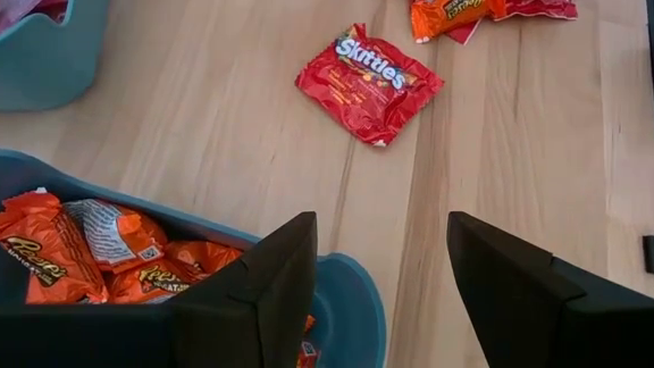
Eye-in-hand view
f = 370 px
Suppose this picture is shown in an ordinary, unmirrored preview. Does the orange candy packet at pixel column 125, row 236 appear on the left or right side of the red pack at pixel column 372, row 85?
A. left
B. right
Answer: A.
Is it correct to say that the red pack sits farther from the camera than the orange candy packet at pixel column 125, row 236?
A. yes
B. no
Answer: A.
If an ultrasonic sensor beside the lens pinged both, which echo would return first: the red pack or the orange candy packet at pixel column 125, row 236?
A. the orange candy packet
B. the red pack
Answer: A.
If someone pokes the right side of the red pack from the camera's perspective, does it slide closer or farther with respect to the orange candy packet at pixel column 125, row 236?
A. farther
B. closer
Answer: B.
